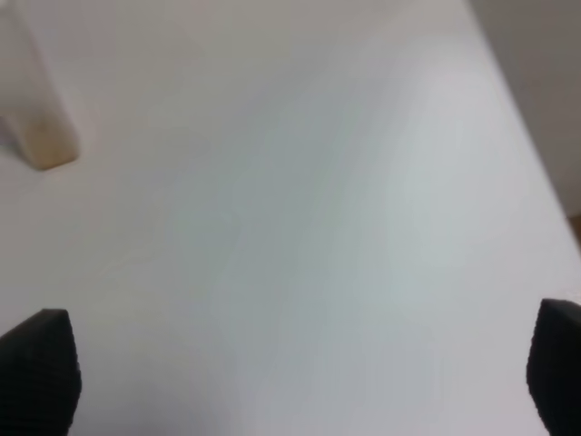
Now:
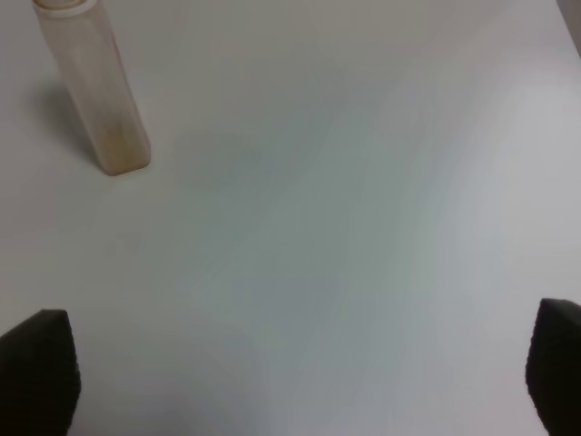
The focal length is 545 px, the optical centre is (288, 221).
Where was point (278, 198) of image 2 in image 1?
[208, 183]
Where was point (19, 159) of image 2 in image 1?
out of view
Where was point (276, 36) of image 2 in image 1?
[200, 26]
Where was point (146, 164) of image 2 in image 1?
[75, 158]
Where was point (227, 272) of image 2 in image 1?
[161, 257]
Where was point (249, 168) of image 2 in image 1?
[178, 156]
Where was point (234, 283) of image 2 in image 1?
[168, 267]
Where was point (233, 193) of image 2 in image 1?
[164, 181]
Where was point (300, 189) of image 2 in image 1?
[229, 174]
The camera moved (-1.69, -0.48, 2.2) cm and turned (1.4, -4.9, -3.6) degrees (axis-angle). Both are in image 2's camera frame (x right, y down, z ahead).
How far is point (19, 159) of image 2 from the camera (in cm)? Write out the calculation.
Same point in image 1: out of view, so can't triangulate
Estimated depth: about 45.4 cm
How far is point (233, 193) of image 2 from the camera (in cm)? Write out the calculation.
Same point in image 1: (164, 181)
Lens distortion: small
Without the rotation = (164, 181) rotated by (-1.4, 4.9, 3.6) degrees = (215, 189)
Shift in x = 215 - 233 = -18 px
Pixels from centre = 215 - 288 = -73 px
Depth = (focal length * move right - pixels from centre * move ahead) / shift = (545 * (-1.69) - (-73) * 2.2) / (-18) = (-921.05 - (-160.6)) / (-18) = -760.45 / (-18) = 42.2 cm
